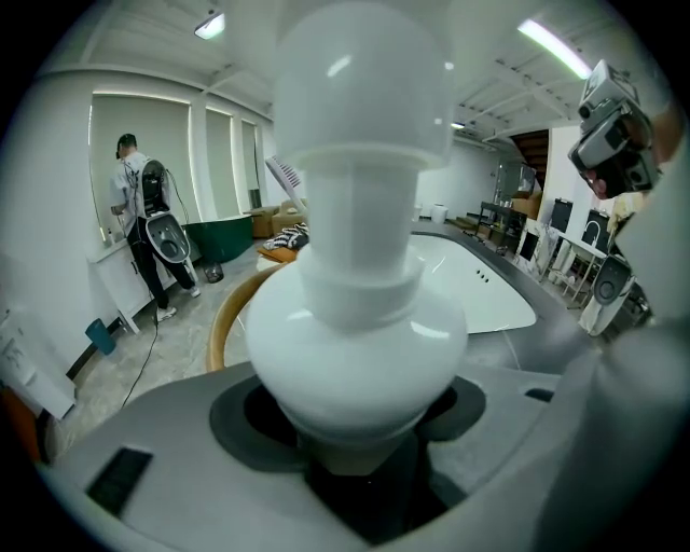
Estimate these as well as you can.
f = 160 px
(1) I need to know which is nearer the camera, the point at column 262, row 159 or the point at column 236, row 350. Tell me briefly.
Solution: The point at column 236, row 350 is the nearer one.
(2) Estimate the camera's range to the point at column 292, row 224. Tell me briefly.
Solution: About 2.47 m.
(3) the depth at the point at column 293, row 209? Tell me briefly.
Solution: About 2.58 m from the camera.
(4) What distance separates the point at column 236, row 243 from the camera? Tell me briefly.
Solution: Looks like 2.06 m.
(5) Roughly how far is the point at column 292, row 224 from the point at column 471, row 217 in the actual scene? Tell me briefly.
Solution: It's about 4.98 m.
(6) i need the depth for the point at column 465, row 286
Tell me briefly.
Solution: It's about 0.39 m away.
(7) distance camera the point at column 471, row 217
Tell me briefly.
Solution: That's 4.10 m.
